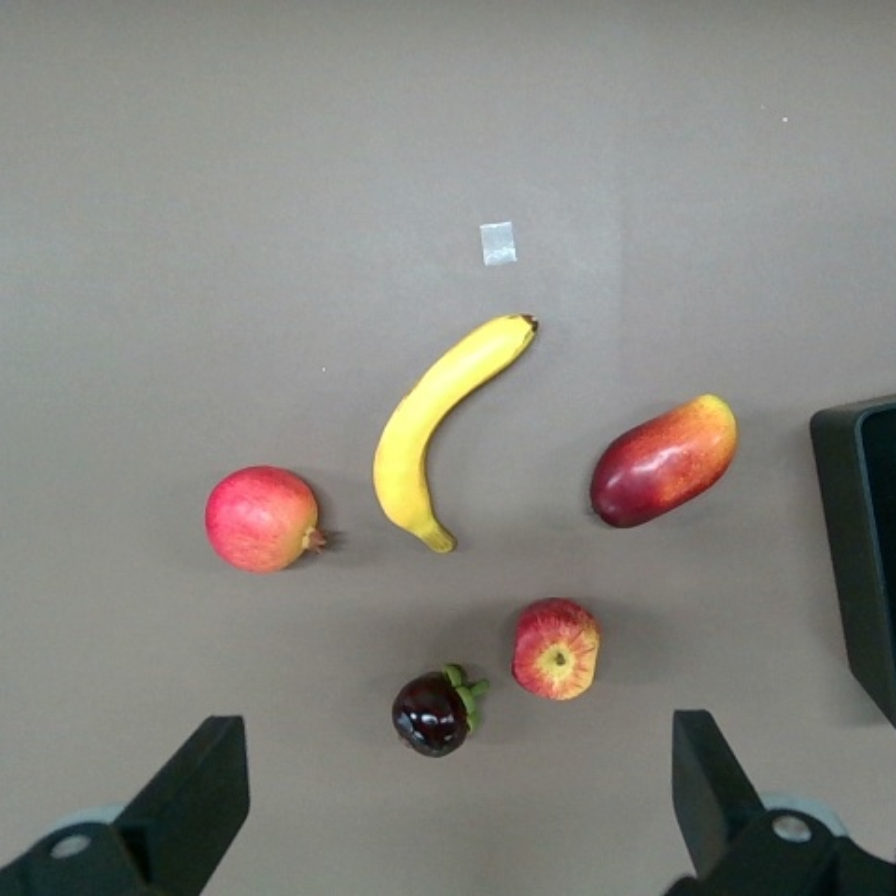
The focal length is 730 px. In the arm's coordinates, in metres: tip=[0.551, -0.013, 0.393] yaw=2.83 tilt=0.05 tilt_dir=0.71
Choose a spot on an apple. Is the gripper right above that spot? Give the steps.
Apple: at (555, 648)
Spot straight below the gripper: (509, 470)
Error right in the picture ≈ 0.032 m
Error up in the picture ≈ -0.118 m
Picture right, in the arm's axes = (cos(yaw), sin(yaw)) = (cos(2.83), sin(2.83)) = (-0.952, 0.307)
Picture up, in the arm's axes = (-sin(yaw), cos(yaw)) = (-0.307, -0.952)
Move = error right * picture right + error up * picture up = 0.032 * (-0.952, 0.307) + (-0.118) * (-0.307, -0.952) = (0.006, 0.122) m
Target = tip + move = (0.551, -0.013) + (0.006, 0.122) = (0.557, 0.109) m
Length of the move = sqrt(0.006^2 + 0.122^2) = 0.122 m
Lined up (within 0.02 m)? 0.122 >= 0.02, so no
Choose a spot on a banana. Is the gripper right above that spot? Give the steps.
Banana: at (406, 437)
Spot straight below the gripper: (509, 470)
Error right in the picture ≈ -0.073 m
Error up in the picture ≈ 0.031 m
Picture right, in the arm's axes = (cos(yaw), sin(yaw)) = (cos(2.83), sin(2.83)) = (-0.952, 0.307)
Picture up, in the arm's axes = (-sin(yaw), cos(yaw)) = (-0.307, -0.952)
Move = error right * picture right + error up * picture up = -0.073 * (-0.952, 0.307) + 0.031 * (-0.307, -0.952) = (0.060, -0.052) m
Target = tip + move = (0.551, -0.013) + (0.060, -0.052) = (0.611, -0.065) m
Length of the move = sqrt(0.060^2 + (-0.052)^2) = 0.079 m
Lined up (within 0.02 m)? 0.079 >= 0.02, so no
